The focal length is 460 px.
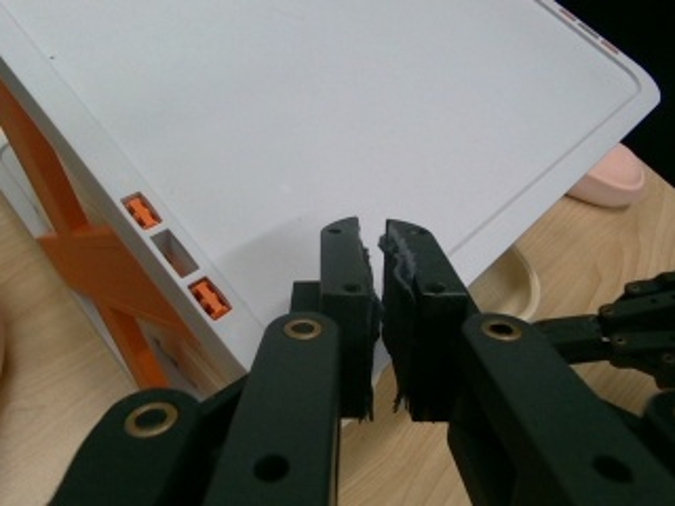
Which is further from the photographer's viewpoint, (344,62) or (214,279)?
(344,62)

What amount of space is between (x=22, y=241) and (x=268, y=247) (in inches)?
8.97

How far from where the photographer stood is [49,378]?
231 millimetres

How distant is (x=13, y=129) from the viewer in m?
0.147

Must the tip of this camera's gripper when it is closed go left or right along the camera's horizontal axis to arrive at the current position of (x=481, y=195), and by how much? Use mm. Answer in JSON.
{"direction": "right", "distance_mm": 38}

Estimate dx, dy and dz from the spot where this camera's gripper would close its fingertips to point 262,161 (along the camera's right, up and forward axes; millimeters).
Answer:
(-28, 27, 13)

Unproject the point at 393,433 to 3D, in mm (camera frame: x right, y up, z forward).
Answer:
(33, -107, 271)

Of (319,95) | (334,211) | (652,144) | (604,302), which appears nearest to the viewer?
(334,211)

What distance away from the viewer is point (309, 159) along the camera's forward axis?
0.131 metres

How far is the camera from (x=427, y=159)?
0.146m

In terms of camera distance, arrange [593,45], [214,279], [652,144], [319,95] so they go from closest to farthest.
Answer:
[214,279]
[319,95]
[593,45]
[652,144]

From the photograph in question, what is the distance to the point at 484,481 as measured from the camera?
0.230 ft

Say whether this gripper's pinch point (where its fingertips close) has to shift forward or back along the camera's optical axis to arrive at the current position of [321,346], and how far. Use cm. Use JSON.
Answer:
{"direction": "back", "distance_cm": 4.5}

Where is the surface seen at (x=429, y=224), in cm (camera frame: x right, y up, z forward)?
(2.6, 0.8, 13.2)

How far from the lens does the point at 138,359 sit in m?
0.198

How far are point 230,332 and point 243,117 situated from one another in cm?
6.6

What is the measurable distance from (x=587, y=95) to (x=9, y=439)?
0.307 m

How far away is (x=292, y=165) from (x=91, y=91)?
0.185 ft

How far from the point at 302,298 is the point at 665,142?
2.331 feet

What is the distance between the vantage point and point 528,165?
16.0 cm

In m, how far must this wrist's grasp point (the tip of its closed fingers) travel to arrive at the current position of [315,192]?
0.026

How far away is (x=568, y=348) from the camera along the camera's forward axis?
25.7cm

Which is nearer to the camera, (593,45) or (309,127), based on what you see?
(309,127)

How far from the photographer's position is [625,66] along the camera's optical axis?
0.221 m

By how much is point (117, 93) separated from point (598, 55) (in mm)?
218

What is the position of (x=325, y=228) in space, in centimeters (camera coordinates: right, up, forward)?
(-0.3, 0.5, 9.7)

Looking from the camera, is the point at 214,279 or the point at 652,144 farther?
the point at 652,144
